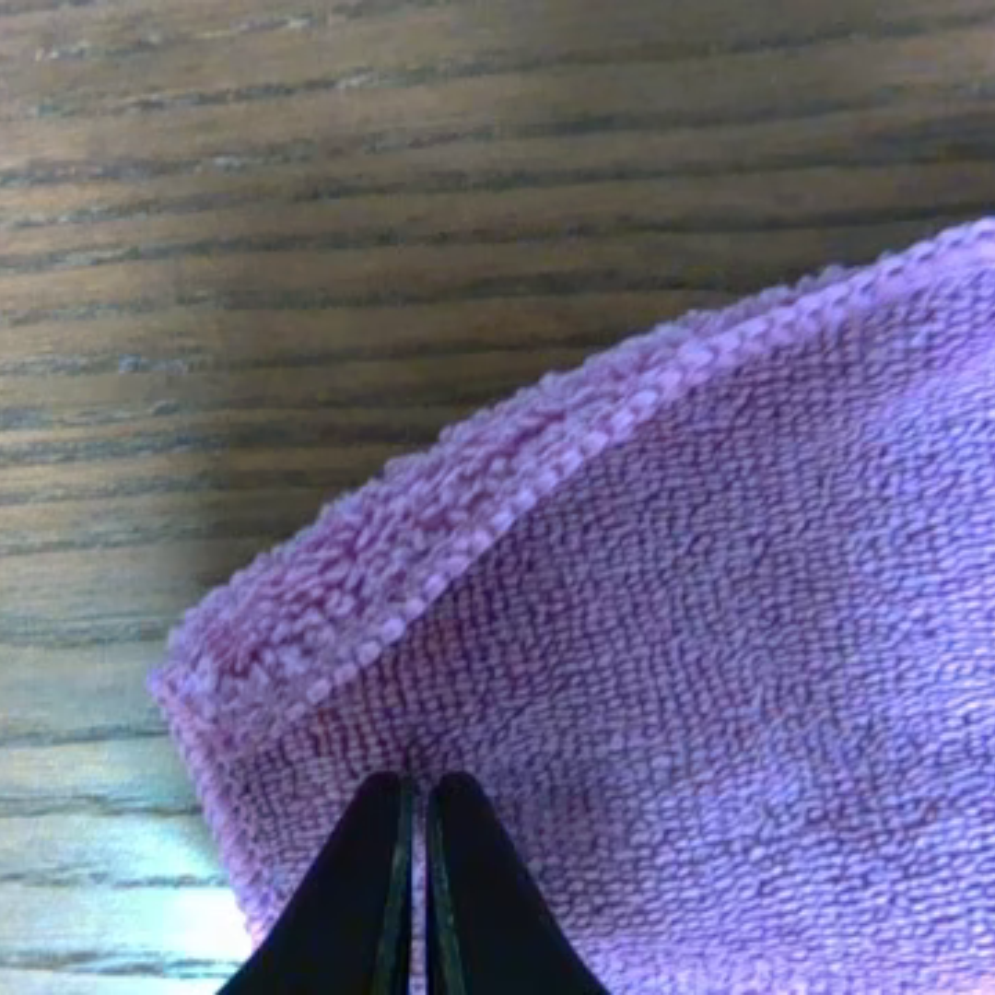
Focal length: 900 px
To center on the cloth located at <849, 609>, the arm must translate right.
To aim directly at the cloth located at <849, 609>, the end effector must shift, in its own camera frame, up.
